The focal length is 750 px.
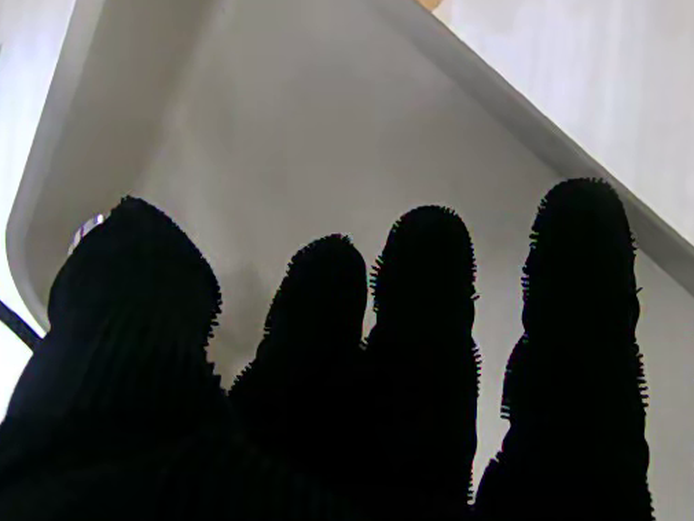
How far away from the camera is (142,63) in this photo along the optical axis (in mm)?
255

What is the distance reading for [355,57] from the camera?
0.218 metres

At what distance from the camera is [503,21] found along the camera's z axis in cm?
53.4

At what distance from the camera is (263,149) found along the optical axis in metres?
0.250

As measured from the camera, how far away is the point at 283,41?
23.4 centimetres

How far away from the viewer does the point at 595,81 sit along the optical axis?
0.486 meters

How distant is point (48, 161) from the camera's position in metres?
0.281

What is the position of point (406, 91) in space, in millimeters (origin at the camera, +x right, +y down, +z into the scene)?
(17, -49, 212)

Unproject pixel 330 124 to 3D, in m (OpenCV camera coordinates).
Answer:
(-0.005, -0.043, 0.231)

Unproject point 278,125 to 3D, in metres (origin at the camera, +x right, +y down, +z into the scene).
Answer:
(-0.022, -0.044, 0.243)

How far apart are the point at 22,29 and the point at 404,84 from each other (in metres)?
0.841

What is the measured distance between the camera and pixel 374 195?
22.7 cm

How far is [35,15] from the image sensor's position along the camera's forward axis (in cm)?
89.6

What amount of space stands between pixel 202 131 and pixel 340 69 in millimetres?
65
